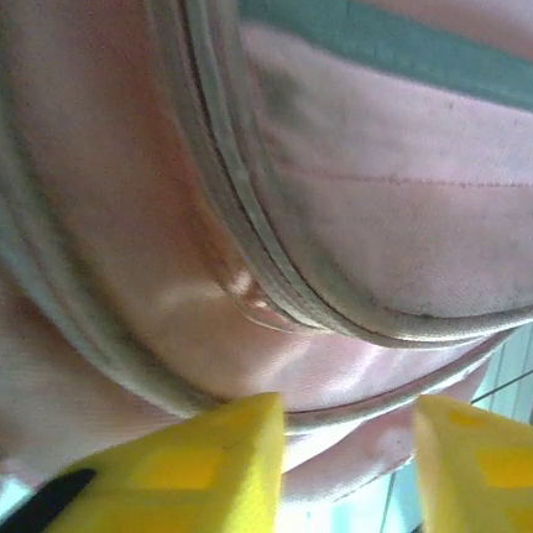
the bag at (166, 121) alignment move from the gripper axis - 3.0 centimetres to the left, 5.4 centimetres up
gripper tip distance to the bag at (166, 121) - 6.3 centimetres
